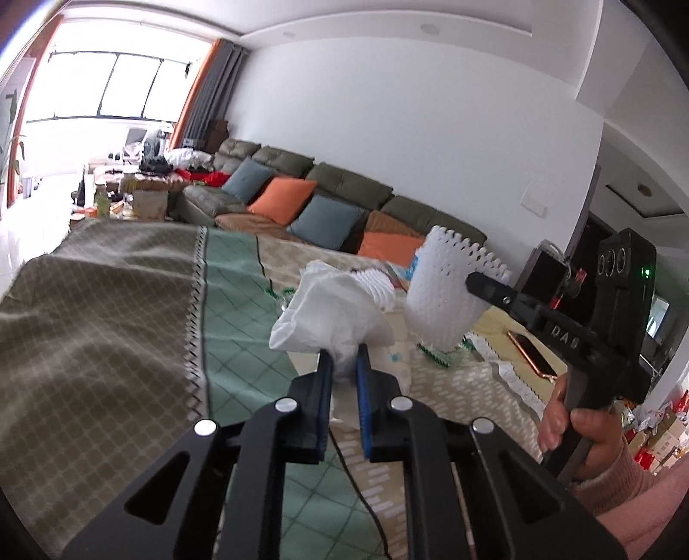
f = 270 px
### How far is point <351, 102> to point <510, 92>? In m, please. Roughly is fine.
1.3 meters or so.

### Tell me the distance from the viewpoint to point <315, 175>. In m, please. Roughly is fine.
That's 1.9 meters.

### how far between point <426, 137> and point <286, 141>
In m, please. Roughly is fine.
The distance is about 1.4 meters.

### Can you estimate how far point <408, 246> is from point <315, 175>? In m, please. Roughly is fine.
Close to 1.0 meters.

